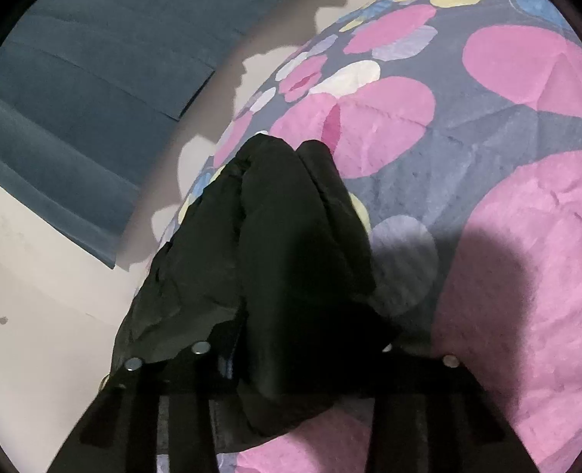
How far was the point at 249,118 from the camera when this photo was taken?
413 millimetres

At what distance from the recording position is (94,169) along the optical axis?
0.504 meters

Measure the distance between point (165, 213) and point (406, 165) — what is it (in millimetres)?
799

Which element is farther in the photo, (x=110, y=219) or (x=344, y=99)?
(x=110, y=219)

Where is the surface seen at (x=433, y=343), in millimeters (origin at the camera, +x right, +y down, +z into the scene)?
(54, 40, 71)

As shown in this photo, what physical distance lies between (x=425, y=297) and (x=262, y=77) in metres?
0.703

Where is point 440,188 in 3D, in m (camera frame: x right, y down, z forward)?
(0.069, -0.023, 0.093)

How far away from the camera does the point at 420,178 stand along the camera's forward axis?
0.104 metres

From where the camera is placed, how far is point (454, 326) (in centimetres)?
6.7

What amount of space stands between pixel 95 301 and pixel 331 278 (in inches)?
50.28

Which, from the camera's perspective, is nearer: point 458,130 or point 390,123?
point 458,130

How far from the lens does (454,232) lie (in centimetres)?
8.1

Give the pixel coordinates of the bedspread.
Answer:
(520, 254)

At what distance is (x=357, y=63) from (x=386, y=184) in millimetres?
187

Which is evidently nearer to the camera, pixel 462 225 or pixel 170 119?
pixel 462 225

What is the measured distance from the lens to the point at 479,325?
0.195ft

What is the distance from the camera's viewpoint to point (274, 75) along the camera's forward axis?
1.483 ft

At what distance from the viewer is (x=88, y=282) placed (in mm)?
784

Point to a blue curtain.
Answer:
[77, 119]
